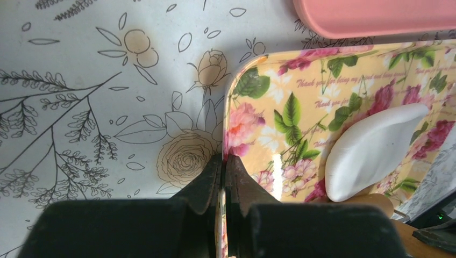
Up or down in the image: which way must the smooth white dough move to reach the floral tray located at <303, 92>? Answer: Up
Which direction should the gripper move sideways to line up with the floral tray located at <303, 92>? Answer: Right
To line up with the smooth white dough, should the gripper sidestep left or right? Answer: Right
